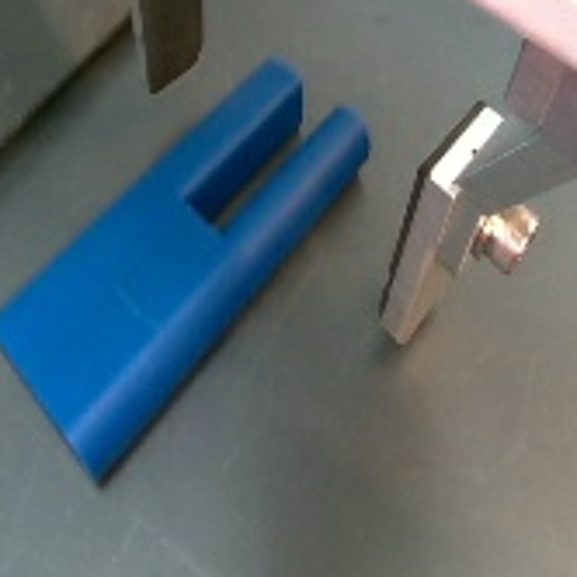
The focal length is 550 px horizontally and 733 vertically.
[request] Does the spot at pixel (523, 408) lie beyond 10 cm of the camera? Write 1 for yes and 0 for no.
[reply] 1
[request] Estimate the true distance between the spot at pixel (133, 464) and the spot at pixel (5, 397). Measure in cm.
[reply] 3.6
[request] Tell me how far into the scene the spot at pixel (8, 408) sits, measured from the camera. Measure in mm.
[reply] 126
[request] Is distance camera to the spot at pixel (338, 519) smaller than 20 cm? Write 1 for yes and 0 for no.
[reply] 1
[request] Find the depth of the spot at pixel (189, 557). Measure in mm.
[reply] 112
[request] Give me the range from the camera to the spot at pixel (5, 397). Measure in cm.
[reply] 12.7
